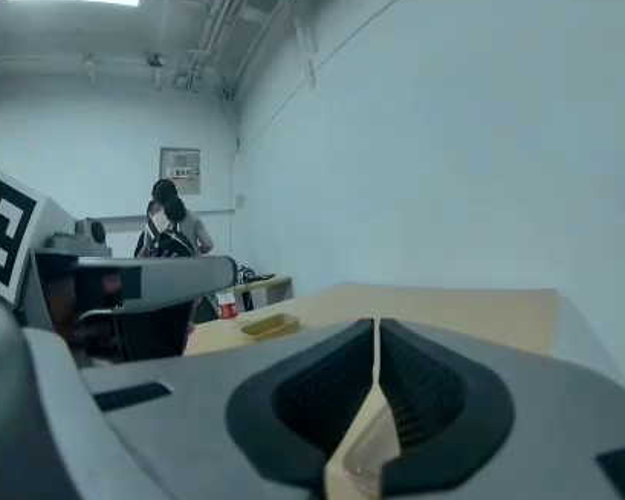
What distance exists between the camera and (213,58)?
6.569 feet

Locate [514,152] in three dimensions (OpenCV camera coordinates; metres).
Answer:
(0.612, -0.284, 0.489)

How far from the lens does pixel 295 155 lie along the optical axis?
159.8cm

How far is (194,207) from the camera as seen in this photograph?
2605mm

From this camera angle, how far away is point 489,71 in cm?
46.5

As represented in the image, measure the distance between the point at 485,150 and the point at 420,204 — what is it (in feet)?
1.07

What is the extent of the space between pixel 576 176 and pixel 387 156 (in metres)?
0.74

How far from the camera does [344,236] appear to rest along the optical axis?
50.47 inches

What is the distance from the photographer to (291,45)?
148.2 cm

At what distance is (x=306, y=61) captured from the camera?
1.29 metres

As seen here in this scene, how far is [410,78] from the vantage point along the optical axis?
0.73 meters

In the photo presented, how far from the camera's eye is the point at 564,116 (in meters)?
0.33

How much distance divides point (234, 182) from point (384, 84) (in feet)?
7.57

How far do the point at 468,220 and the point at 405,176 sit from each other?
32.5 centimetres

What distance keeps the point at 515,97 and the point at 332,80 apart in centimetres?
104.3

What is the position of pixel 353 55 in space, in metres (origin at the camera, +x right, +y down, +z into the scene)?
(0.170, -1.041, 0.965)

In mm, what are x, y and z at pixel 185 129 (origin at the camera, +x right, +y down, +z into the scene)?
(-1575, -1333, 2462)

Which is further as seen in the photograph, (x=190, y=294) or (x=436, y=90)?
(x=436, y=90)

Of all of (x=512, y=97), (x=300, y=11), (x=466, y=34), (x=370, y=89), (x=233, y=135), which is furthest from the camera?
(x=233, y=135)

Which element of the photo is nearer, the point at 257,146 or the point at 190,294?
the point at 190,294

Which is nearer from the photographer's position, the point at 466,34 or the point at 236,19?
the point at 466,34

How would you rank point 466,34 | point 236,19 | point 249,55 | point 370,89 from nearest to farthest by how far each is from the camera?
1. point 466,34
2. point 370,89
3. point 236,19
4. point 249,55

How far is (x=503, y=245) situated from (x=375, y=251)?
0.60 metres
